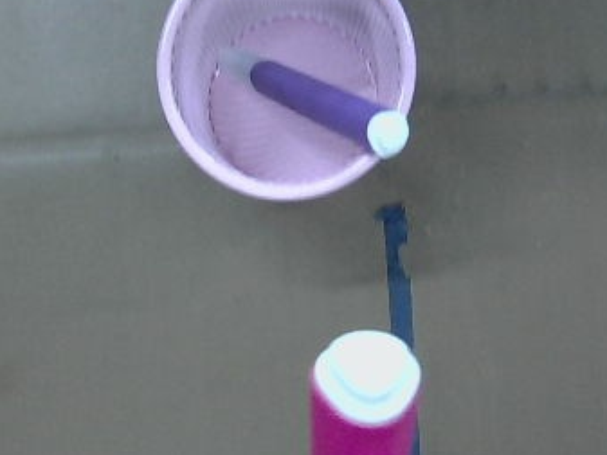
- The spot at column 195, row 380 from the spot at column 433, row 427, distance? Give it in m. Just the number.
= 0.115
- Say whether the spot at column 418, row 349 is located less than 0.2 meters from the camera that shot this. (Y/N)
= N
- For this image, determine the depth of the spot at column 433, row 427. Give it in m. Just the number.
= 0.392
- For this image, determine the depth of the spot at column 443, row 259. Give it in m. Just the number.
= 0.390
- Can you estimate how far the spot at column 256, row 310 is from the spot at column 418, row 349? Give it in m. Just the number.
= 0.079
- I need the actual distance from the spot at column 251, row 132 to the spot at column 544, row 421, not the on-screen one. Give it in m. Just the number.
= 0.194
